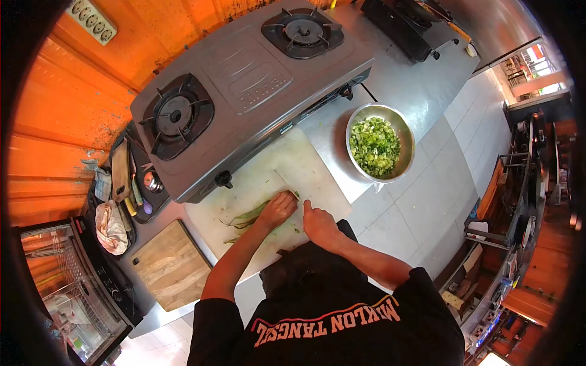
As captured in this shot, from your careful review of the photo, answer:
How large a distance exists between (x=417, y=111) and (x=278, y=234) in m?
0.76

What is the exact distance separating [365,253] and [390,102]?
23.92 inches

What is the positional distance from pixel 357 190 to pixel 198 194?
49.2cm

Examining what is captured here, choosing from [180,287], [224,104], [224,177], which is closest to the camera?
[224,104]

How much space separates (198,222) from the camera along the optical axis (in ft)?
1.83

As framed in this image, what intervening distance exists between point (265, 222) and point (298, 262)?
142mm

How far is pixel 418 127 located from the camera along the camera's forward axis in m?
0.66

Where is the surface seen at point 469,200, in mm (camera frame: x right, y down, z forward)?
(2105, 218, 1559)

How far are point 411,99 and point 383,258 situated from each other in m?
0.69

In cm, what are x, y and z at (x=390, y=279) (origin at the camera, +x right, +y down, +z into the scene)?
(20.6, 21.5, 33.6)

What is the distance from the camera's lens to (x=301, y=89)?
0.43m

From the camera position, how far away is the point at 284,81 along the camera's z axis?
0.43m

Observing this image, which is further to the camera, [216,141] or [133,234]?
[133,234]

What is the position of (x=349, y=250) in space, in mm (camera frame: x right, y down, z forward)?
(115, 150, 380)

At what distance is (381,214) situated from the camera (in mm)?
1437

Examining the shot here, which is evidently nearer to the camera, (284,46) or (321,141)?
(284,46)

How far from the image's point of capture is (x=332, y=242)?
400mm

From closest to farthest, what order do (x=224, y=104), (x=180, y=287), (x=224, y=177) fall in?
(x=224, y=104) < (x=224, y=177) < (x=180, y=287)

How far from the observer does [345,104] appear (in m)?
0.62

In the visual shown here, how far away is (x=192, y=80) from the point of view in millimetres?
393

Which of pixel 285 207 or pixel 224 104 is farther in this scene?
pixel 285 207

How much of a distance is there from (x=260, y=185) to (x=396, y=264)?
1.434ft

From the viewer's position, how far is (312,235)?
425 millimetres
